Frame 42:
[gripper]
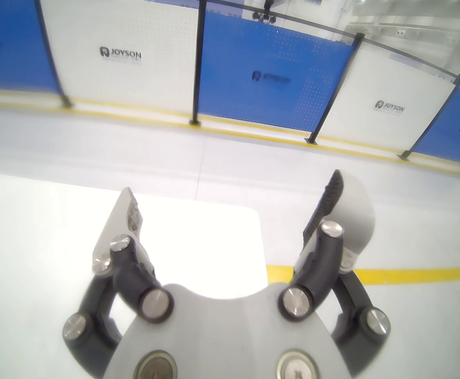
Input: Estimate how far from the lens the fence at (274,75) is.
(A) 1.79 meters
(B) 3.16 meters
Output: (A) 1.79 meters
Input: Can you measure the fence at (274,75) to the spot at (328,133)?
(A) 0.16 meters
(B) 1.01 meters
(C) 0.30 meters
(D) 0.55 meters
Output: (B) 1.01 meters
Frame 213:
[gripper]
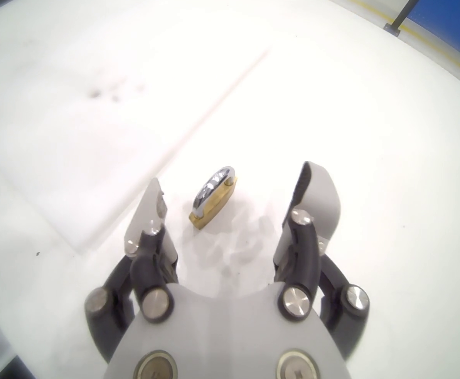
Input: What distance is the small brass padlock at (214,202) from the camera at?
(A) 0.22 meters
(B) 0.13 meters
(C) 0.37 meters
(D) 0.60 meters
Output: (B) 0.13 meters
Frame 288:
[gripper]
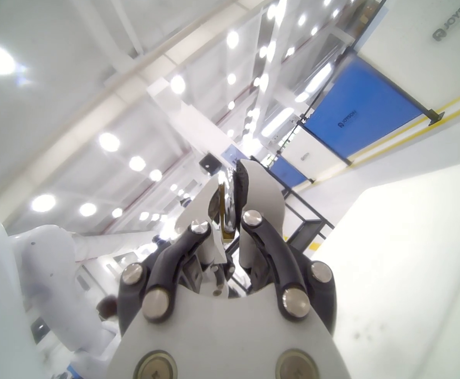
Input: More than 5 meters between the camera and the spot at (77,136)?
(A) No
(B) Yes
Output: (A) No
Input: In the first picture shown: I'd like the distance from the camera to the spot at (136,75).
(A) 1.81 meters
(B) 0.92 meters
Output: (A) 1.81 meters
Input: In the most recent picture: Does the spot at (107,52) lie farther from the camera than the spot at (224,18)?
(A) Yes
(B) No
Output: (B) No
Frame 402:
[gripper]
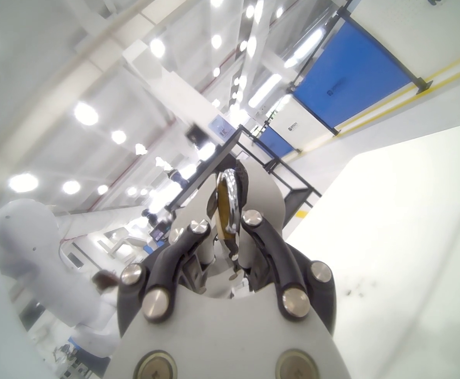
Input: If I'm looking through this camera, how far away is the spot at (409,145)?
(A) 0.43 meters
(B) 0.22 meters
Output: (A) 0.43 meters
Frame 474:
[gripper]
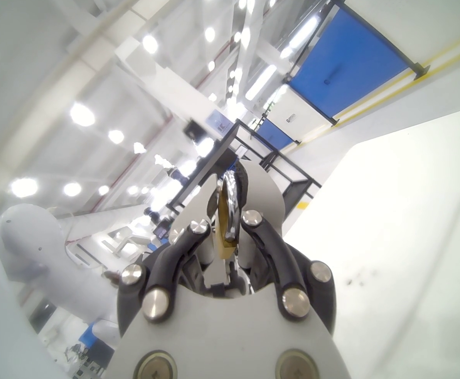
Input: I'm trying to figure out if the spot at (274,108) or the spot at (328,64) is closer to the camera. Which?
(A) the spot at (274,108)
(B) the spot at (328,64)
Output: (B) the spot at (328,64)
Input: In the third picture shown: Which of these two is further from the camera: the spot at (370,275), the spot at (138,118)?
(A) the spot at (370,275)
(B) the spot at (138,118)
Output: (B) the spot at (138,118)
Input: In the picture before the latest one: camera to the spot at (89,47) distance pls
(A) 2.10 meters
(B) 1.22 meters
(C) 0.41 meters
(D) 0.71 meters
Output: (A) 2.10 meters
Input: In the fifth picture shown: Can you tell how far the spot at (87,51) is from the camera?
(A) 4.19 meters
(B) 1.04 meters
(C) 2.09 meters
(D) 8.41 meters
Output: (C) 2.09 meters
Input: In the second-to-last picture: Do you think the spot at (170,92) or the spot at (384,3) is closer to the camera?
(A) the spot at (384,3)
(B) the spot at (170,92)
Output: (A) the spot at (384,3)
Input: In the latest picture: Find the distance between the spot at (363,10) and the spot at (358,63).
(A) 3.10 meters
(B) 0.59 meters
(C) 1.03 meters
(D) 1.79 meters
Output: (B) 0.59 meters
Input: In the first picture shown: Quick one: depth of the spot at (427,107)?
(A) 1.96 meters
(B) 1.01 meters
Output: (A) 1.96 meters
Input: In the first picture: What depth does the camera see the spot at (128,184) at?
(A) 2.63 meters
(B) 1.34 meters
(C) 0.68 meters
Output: (B) 1.34 meters
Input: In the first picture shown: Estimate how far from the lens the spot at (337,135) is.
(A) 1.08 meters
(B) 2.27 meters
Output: (B) 2.27 meters
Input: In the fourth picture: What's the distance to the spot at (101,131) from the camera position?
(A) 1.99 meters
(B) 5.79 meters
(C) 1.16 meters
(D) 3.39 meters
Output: (D) 3.39 meters
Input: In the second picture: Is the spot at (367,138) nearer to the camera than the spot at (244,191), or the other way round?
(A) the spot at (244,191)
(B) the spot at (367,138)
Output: (A) the spot at (244,191)
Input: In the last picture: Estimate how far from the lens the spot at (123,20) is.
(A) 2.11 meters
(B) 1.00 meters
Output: (A) 2.11 meters
